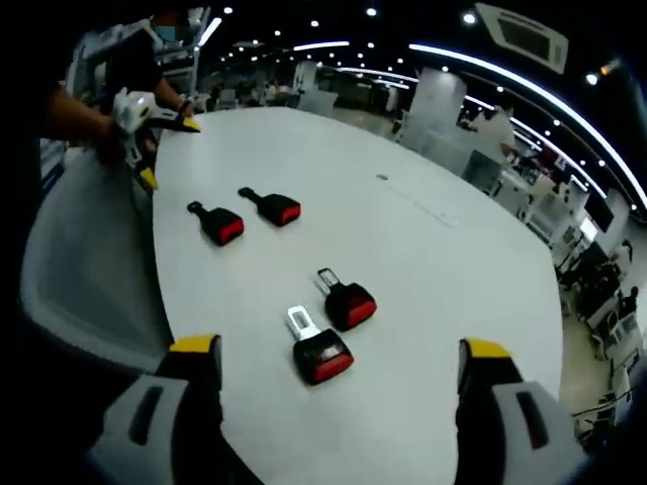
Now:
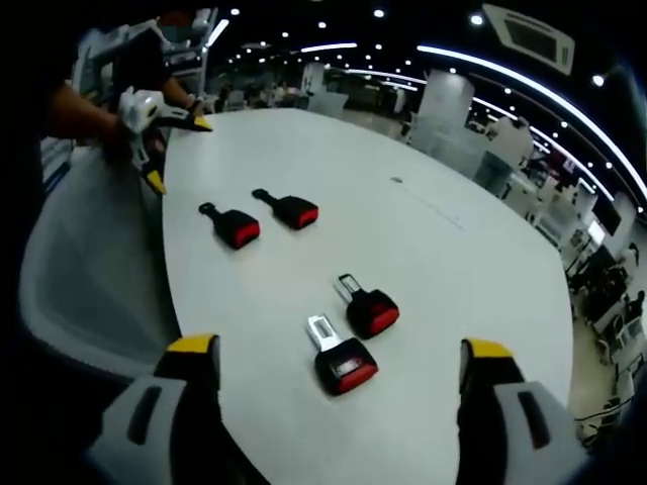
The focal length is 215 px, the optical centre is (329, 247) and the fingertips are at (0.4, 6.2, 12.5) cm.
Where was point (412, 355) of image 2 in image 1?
[391, 347]
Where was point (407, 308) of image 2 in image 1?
[386, 303]
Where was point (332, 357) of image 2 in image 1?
[309, 347]
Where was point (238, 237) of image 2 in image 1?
[222, 234]
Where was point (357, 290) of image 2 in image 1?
[335, 283]
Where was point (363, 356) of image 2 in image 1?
[339, 347]
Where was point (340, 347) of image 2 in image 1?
[316, 337]
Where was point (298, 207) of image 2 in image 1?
[282, 204]
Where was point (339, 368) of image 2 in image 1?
[316, 358]
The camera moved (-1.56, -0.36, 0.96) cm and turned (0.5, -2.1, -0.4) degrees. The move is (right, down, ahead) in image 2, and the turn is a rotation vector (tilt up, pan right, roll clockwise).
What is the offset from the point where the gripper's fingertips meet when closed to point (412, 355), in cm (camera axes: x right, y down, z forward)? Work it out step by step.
Same point in image 1: (391, 347)
Lens distortion: too large to triangulate
Estimated depth ≈ 21.3 cm
Right of the camera ≈ 9.6 cm
Down from the camera ≈ 12.5 cm
Offset = (right, down, depth) − fingertips = (9.6, 12.5, 21.3) − (0.4, 6.2, 12.5) = (9.2, 6.3, 8.8) cm
If I closed now, would that point be between the fingertips? no
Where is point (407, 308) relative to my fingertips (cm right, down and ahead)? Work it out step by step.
Same point in image 1: (386, 303)
Lens distortion: too large to triangulate
Estimated depth ≈ 26.3 cm
Right of the camera ≈ 10.3 cm
Down from the camera ≈ 8.1 cm
Offset = (right, down, depth) − fingertips = (10.3, 8.1, 26.3) − (0.4, 6.2, 12.5) = (9.9, 1.9, 13.8) cm
If I closed now, would that point be between the fingertips? no
